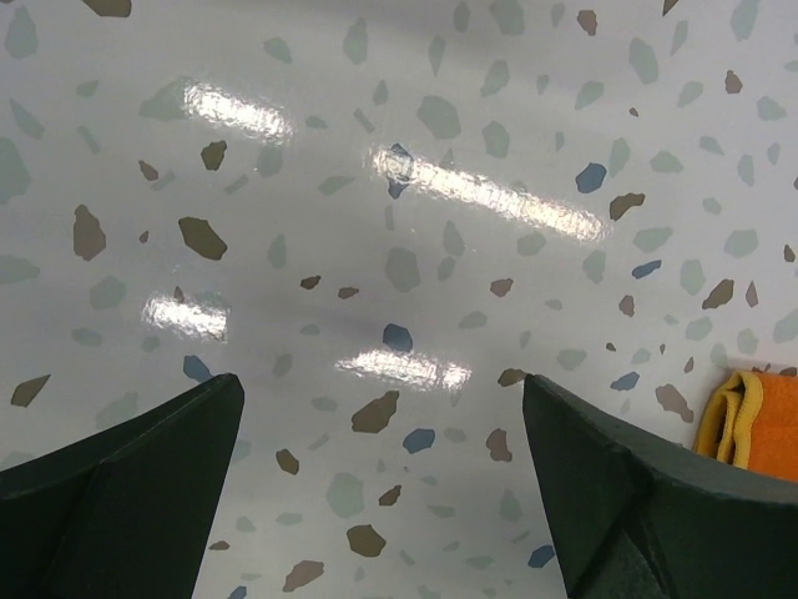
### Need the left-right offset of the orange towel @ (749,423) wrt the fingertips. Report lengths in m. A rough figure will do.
right: 0.18

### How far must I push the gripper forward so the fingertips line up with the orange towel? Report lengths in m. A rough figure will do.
0.03

